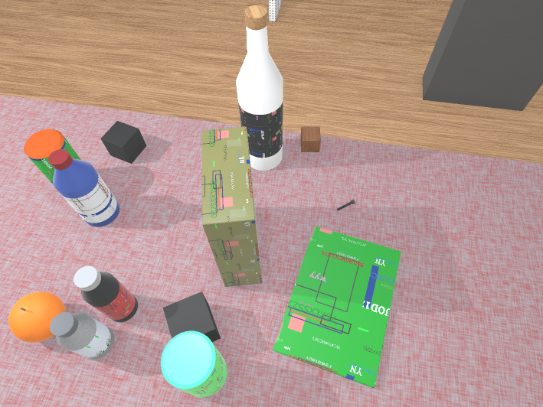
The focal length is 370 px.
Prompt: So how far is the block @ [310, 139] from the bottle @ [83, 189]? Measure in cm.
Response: 41.4 cm

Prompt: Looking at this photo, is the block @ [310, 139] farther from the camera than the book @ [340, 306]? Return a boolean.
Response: true

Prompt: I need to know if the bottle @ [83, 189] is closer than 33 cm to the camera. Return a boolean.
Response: false

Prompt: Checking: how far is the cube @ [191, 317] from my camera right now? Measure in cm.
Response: 52.6 cm

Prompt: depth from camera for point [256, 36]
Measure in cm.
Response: 51.9 cm

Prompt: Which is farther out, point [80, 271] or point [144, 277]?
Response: point [144, 277]

